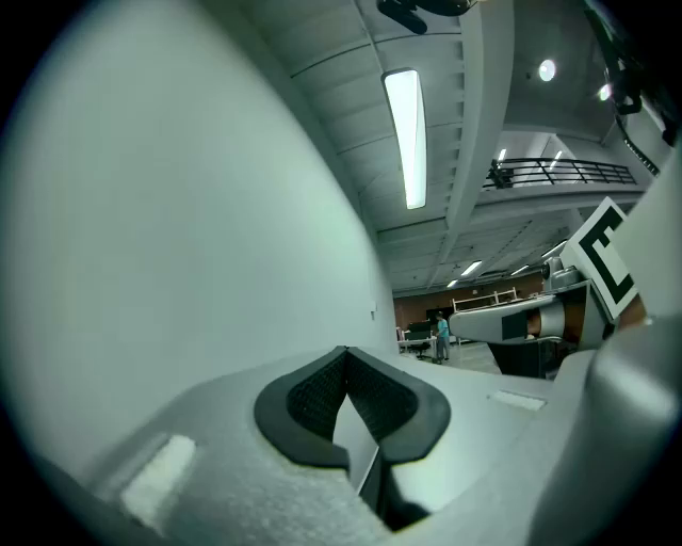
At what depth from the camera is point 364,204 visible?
5.923ft

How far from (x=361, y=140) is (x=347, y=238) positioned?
2.681ft

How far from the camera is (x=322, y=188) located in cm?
85.0

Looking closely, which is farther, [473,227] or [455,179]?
[473,227]

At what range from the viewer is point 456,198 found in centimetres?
156.1

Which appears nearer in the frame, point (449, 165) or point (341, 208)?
point (341, 208)

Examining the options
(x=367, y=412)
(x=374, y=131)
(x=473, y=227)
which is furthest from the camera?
(x=473, y=227)

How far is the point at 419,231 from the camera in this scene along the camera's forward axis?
7.409ft

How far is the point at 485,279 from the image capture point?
328.2 cm

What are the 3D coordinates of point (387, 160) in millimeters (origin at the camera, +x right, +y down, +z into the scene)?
(403, -986, 1251)

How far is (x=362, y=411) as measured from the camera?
3.10 inches

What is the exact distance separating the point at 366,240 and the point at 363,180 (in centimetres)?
60.4

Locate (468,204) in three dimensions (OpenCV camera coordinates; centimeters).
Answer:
(145.6, -76.8, 150.7)

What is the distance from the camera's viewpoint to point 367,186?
153.9cm

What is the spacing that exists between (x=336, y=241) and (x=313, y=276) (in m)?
0.336

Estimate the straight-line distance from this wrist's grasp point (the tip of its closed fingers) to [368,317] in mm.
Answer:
1152

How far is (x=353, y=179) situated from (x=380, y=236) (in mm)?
1141

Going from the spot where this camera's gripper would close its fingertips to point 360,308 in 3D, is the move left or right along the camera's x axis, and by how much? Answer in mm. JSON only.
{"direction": "right", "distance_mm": 119}

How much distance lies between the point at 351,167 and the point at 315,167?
2.177 feet

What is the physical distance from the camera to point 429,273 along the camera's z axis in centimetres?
332.5

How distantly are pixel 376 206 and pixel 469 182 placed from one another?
1044 millimetres

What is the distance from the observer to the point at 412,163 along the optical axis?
102.4 centimetres

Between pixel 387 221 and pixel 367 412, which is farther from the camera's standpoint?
pixel 387 221

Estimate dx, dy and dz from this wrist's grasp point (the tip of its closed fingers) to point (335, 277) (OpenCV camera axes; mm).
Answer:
(-44, -17, 708)

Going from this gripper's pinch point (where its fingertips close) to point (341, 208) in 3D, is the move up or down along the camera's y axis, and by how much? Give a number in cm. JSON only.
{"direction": "up", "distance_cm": 48.6}

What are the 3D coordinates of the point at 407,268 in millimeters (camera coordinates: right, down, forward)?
(1394, -51, 3296)

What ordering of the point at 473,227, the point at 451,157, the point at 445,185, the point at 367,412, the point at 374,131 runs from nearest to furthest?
the point at 367,412 → the point at 374,131 → the point at 451,157 → the point at 445,185 → the point at 473,227
